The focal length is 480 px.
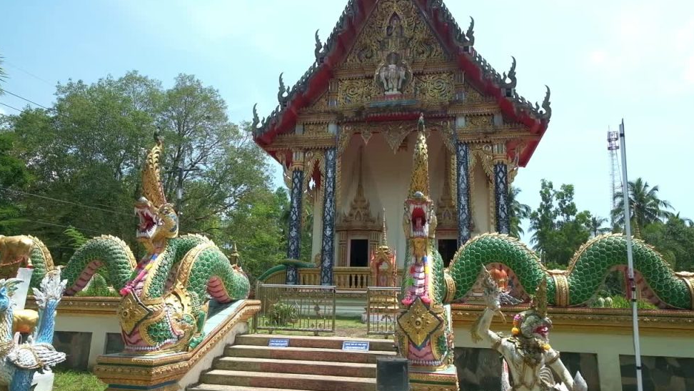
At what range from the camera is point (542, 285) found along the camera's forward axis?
3954 mm

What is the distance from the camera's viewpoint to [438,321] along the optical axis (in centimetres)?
491

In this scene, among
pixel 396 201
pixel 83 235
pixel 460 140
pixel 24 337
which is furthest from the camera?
pixel 83 235

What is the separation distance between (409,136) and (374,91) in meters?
2.36

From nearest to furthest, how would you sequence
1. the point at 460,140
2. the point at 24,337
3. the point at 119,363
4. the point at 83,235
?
the point at 119,363, the point at 24,337, the point at 460,140, the point at 83,235

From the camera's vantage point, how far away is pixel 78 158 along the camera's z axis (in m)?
19.9

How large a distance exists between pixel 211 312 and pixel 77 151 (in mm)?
16490

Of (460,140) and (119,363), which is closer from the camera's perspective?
(119,363)

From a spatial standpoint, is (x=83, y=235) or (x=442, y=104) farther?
(x=83, y=235)

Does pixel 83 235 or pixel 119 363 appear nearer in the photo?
pixel 119 363

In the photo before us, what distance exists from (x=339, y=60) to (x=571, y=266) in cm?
1047

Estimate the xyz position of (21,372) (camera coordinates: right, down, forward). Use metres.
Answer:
(-3.36, 1.82, 5.00)

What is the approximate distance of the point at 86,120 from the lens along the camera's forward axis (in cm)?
1968

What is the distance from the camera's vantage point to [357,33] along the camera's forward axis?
49.8 feet

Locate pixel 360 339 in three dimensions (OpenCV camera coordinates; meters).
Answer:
(0.18, 1.88, 6.32)

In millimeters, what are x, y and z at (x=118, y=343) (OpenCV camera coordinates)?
(-3680, 2377, 7803)

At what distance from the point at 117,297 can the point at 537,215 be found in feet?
123

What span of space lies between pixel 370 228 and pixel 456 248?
281 centimetres

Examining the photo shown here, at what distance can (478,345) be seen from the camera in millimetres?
6460

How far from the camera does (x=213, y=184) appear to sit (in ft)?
75.3

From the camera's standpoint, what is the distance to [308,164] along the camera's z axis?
1457 centimetres

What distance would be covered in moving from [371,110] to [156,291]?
9.93 m

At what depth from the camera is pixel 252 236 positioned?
2277 cm
